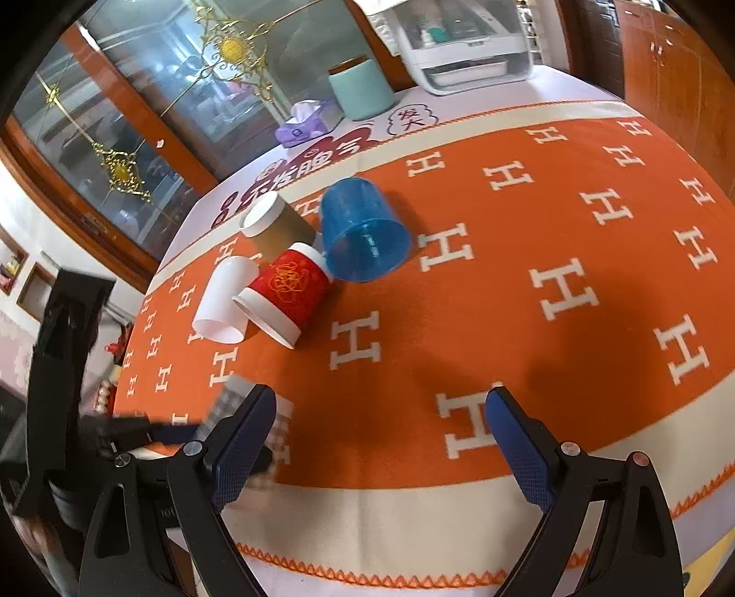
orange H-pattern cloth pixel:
(573, 285)
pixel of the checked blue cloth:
not in the image
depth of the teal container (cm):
44
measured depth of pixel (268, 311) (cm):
22
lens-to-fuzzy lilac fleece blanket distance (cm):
no fuzzy lilac fleece blanket in this image
